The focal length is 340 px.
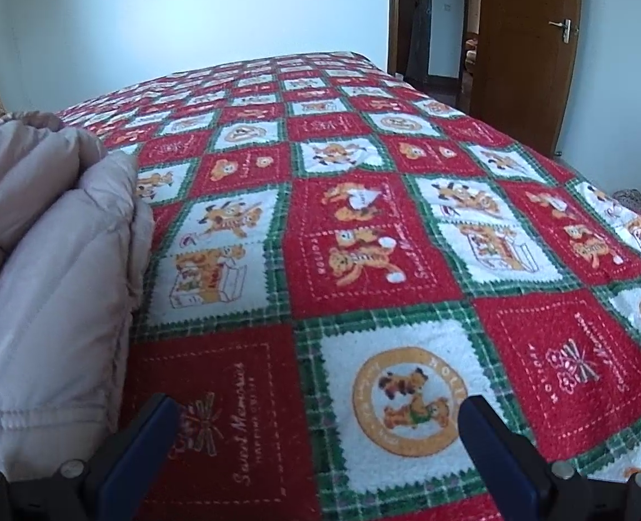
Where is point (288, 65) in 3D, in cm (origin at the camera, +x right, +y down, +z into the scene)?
(-8.6, -54.2, 83.0)

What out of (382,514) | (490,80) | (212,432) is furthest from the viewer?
(490,80)

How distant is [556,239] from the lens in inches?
8.73

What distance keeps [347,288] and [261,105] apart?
1.382 feet

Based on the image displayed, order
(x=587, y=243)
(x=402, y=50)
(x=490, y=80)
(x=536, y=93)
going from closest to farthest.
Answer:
(x=587, y=243) < (x=536, y=93) < (x=490, y=80) < (x=402, y=50)

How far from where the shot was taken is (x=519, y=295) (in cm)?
18.0

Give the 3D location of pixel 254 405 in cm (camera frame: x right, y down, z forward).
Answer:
(-2.9, 6.3, 13.8)

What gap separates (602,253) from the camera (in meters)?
0.206

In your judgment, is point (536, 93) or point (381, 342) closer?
point (381, 342)

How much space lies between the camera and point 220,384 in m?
0.146

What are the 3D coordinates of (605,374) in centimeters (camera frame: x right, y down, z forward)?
(15.2, 5.4, 12.6)

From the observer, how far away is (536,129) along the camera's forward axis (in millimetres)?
1754

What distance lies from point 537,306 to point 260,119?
0.399 metres

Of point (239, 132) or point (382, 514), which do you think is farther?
point (239, 132)

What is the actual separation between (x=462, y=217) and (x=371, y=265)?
93 millimetres

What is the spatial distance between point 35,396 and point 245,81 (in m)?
0.759

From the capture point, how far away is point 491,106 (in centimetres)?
218.0

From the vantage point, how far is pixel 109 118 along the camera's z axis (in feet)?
2.038

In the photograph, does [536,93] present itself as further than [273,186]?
Yes

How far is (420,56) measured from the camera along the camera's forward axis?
10.843 ft

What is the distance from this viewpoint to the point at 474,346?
0.507 ft

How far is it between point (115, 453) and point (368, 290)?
14.9 centimetres

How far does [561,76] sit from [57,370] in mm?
2273
